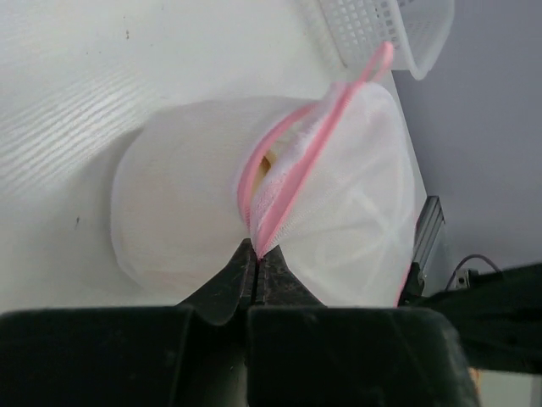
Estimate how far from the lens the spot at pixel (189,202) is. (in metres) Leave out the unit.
0.275
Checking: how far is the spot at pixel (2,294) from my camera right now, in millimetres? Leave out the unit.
192
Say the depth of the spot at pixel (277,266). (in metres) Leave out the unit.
0.106
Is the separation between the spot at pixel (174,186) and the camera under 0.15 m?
nope
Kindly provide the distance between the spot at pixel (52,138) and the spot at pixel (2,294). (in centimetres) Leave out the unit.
9.9
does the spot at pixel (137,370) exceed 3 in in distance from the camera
nope
